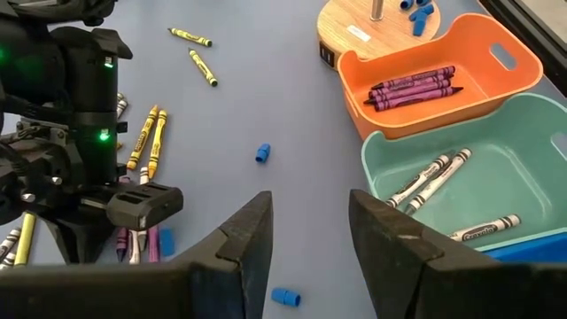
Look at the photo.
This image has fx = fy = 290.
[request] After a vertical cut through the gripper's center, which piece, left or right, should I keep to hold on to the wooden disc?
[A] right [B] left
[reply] A
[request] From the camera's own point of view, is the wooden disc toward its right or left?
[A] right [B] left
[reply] A
